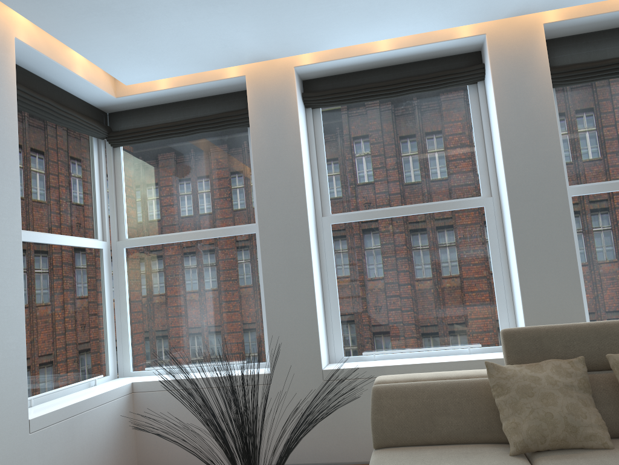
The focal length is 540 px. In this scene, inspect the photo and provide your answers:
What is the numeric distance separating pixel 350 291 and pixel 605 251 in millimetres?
1914

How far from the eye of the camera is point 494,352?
4.03 metres

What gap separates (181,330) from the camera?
14.9 ft

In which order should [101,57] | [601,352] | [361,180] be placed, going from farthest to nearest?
[361,180]
[101,57]
[601,352]

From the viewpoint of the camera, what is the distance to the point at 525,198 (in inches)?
149

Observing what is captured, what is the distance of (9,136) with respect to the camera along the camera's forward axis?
3.21 metres

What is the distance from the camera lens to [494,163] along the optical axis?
13.6 feet

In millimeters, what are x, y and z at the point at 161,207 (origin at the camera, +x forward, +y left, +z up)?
(4714, 1300, 221)

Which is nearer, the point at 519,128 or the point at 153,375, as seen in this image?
the point at 519,128

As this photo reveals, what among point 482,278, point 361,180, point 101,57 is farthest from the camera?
point 361,180

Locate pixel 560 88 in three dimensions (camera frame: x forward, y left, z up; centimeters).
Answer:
(415, -194, 111)

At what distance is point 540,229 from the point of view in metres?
3.73

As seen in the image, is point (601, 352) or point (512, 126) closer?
point (601, 352)

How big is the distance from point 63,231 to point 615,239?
4.17 m

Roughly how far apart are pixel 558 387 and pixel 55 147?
3.86 meters

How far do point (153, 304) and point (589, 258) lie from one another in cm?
349

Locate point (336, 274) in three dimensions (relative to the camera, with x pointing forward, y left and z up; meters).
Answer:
(4.33, -0.22, -0.34)

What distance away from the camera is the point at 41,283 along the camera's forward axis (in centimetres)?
381

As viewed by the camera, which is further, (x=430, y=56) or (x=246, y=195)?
(x=246, y=195)

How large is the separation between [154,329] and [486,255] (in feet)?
9.20

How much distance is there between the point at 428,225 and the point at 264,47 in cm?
182

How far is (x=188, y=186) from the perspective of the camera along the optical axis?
4.68 m

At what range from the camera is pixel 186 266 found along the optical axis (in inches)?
180
